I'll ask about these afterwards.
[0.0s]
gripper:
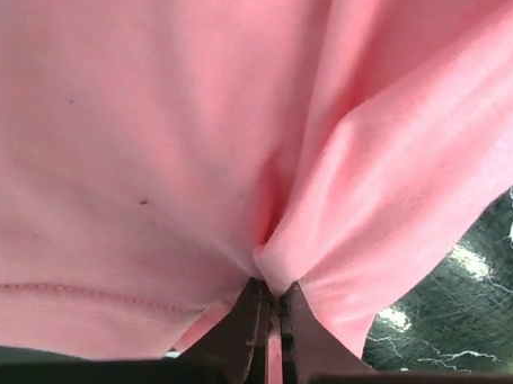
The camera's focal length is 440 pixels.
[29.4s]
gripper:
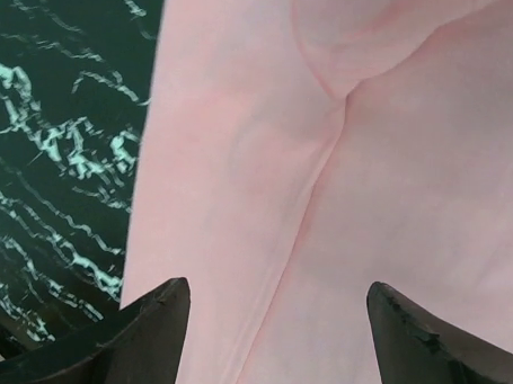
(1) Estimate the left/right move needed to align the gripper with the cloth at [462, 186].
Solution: Right 0.077 metres
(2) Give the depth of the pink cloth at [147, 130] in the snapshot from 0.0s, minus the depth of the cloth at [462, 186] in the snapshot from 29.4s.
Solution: -0.077 metres
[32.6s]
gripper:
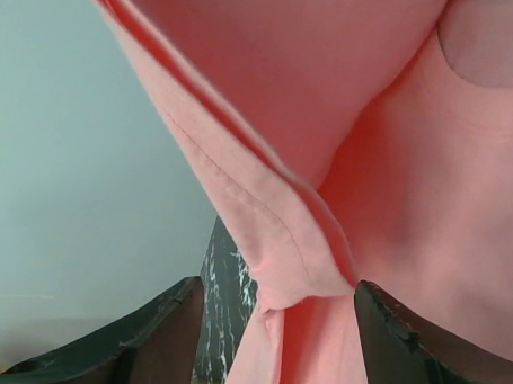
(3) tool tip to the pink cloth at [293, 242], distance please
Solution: ~0.032 metres
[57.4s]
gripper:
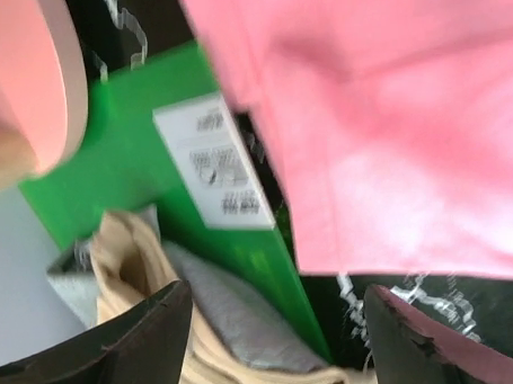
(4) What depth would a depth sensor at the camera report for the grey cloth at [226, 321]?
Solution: ~0.238 metres
